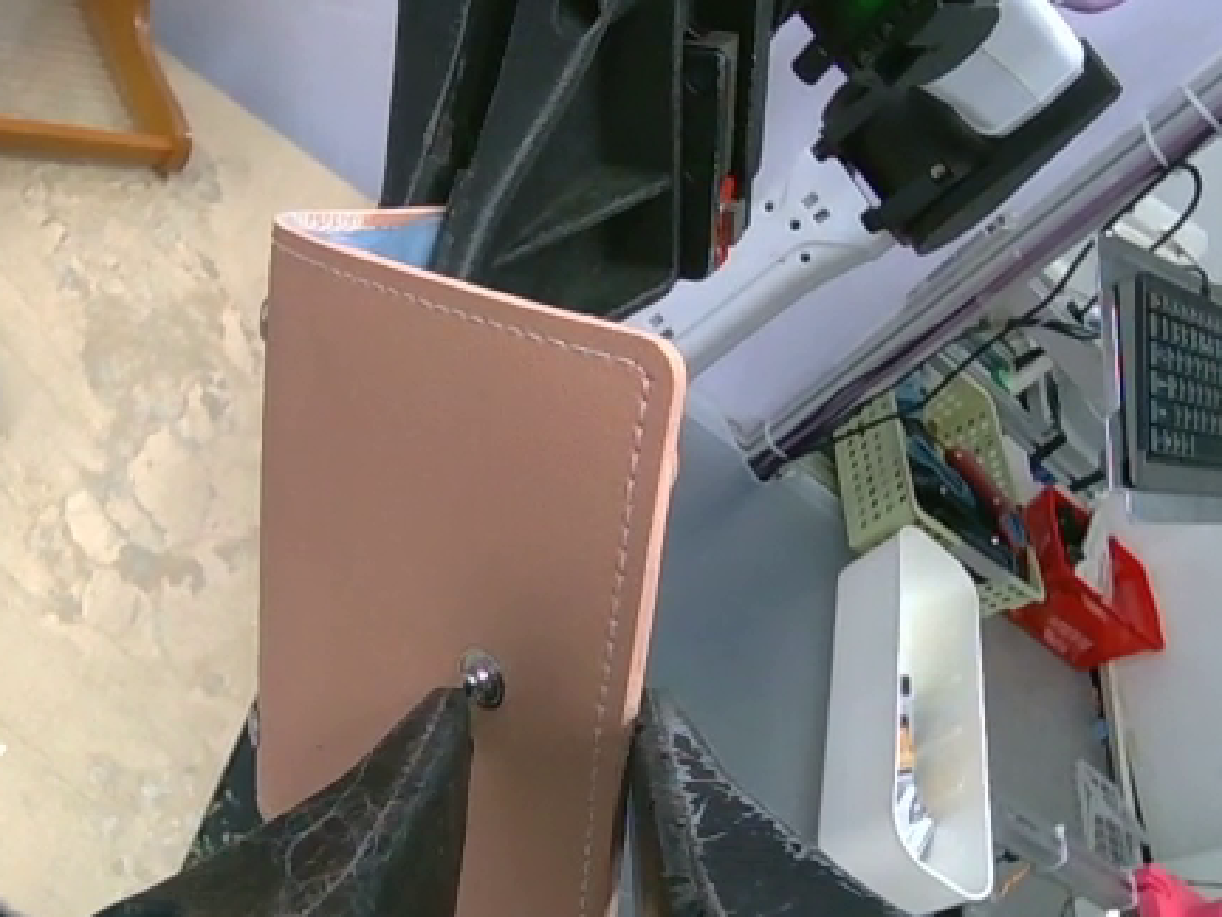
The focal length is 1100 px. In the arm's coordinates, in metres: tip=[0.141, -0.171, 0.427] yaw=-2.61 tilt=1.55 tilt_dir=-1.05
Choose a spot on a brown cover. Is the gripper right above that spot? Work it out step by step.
Brown cover: at (467, 441)
Going straight down, the gripper lands at: (554, 713)
Gap right in the picture ≈ -0.026 m
Gap up in the picture ≈ 0.023 m
Picture right, in the arm's axes = (cos(yaw), sin(yaw)) = (cos(-2.61), sin(-2.61)) = (-0.862, -0.507)
Picture up, in the arm's axes = (-sin(yaw), cos(yaw)) = (0.507, -0.862)
Move = gap right · picture right + gap up · picture up = -0.026 · (-0.862, -0.507) + 0.023 · (0.507, -0.862) = (0.034, -0.007) m
Target = tip + move = (0.141, -0.171) + (0.034, -0.007) = (0.175, -0.178) m
Distance to move = √(0.034² + (-0.007)²) = 0.035 m
Lined up (within 0.02 m)? 0.035 ≥ 0.02, so no
